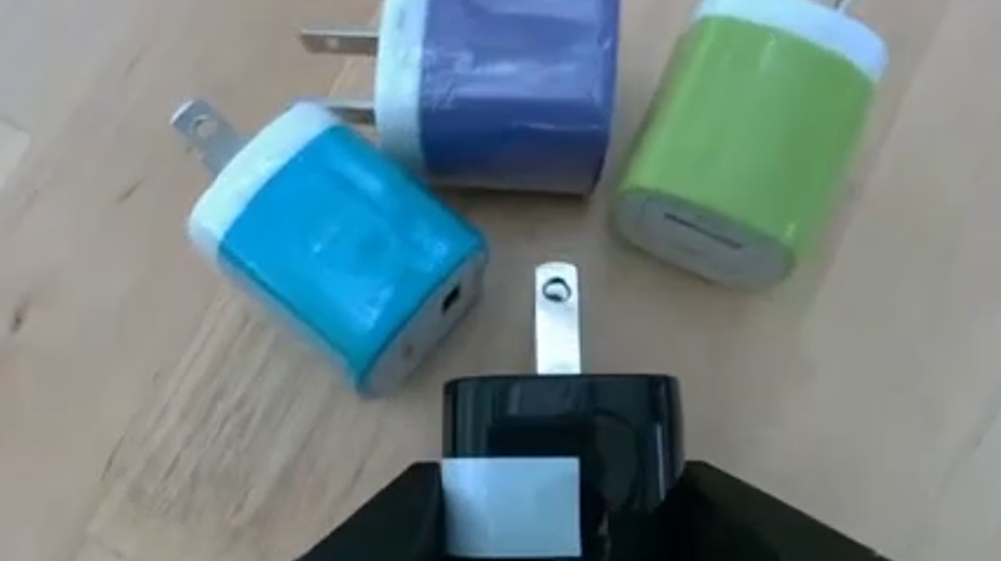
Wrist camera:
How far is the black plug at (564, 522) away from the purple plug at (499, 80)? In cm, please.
6.0 centimetres.
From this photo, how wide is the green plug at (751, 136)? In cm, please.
2.9 centimetres.
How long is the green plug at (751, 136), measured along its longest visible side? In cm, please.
4.1 centimetres.
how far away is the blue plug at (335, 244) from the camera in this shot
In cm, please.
10.2 centimetres.
